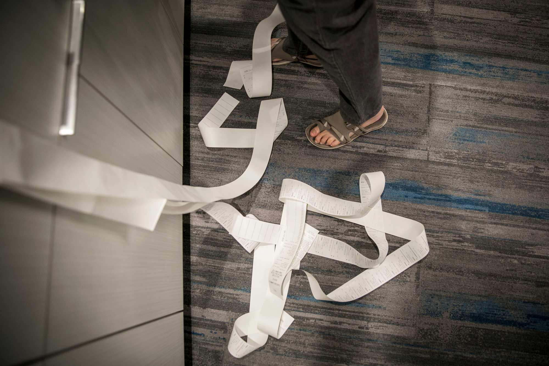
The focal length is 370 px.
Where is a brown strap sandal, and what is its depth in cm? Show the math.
Position in the image: (343, 128)
Opposite edges: (305, 134), (386, 122)
Span in the image = √((386 - 305)² + (134 - 122)²) = 82 px
Actual span ≈ 25.0 cm
Distance from the camera = focal length · actual span / span in the image = 370 · 25.0 / 82 = 112.8 cm
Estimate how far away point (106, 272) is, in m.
0.721
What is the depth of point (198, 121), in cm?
117.5
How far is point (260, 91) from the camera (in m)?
1.169
